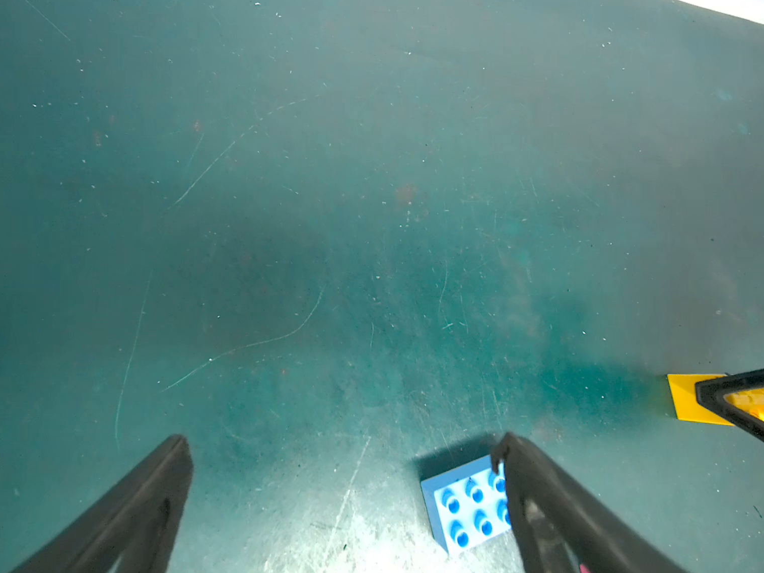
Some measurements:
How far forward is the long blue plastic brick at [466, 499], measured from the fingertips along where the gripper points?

roughly 0.054 m

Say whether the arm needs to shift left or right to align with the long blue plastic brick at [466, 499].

right

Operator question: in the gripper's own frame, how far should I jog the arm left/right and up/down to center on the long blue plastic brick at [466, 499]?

right by 0.068 m; down by 0.109 m

